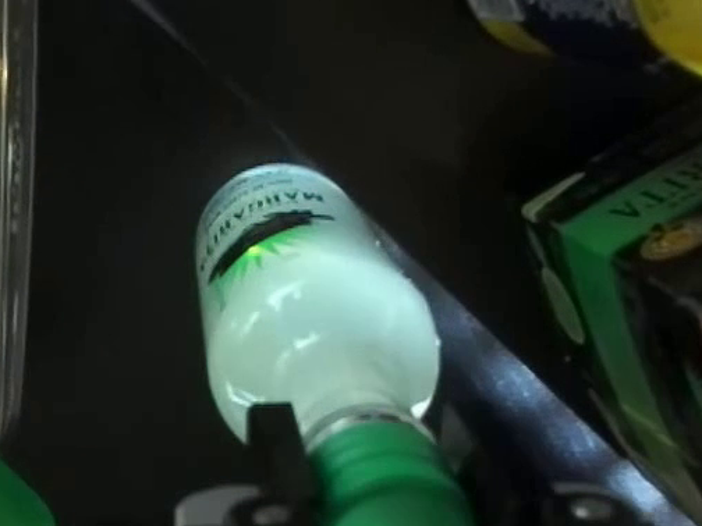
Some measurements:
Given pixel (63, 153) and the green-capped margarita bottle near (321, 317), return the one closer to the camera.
the green-capped margarita bottle near (321, 317)
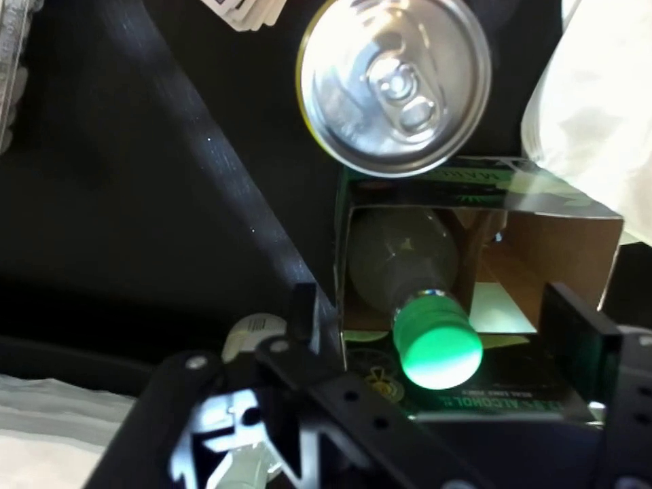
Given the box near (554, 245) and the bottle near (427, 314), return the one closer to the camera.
the bottle
